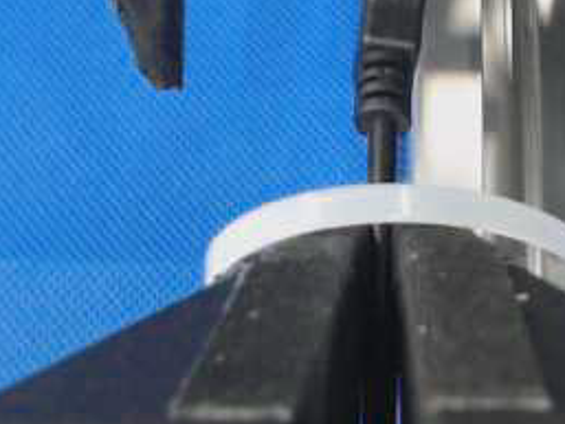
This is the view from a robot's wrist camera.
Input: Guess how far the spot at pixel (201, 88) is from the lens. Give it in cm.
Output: It's 24.7 centimetres away.
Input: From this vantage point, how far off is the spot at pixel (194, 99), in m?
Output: It's roughly 0.246 metres from the lens.
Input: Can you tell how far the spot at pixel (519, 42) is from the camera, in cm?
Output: Roughly 21.8 centimetres from the viewpoint.
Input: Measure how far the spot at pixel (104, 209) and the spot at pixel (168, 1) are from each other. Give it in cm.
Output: roughly 9.9 centimetres
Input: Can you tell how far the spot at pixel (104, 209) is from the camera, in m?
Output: Roughly 0.237 metres from the viewpoint.
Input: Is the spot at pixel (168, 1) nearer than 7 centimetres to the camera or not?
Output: no
